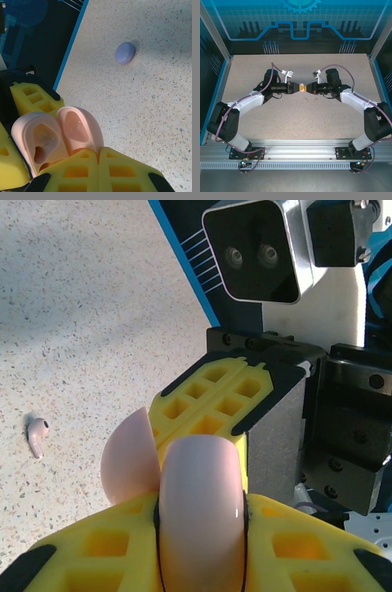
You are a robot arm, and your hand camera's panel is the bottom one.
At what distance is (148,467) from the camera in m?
0.085

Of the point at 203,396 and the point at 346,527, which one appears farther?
the point at 346,527

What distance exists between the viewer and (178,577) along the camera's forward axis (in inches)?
2.58

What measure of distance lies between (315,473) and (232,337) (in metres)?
0.077

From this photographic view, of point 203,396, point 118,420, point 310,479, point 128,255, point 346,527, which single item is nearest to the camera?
point 203,396

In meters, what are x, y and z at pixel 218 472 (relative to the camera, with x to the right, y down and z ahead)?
(0.005, 0.017, 0.071)

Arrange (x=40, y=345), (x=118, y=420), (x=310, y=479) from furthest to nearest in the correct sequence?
(x=118, y=420) → (x=40, y=345) → (x=310, y=479)

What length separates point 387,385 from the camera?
0.121 meters

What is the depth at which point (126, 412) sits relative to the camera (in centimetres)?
36.6

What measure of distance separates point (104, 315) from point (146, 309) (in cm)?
9.4

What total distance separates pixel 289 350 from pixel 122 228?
44.9 centimetres

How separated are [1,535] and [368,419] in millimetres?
245

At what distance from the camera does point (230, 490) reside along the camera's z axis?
0.070m

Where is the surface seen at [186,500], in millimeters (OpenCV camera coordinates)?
(-2, 22, 68)

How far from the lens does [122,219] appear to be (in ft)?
1.615

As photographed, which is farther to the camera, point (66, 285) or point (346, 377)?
point (66, 285)

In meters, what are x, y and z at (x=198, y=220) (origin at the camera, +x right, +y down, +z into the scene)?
(0.004, -0.356, 0.639)

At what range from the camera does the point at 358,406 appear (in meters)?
0.130

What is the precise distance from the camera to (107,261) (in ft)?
1.402

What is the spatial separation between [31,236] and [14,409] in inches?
7.63

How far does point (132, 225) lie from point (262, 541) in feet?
1.823

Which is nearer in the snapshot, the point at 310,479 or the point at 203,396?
the point at 203,396

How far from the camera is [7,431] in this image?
0.820ft
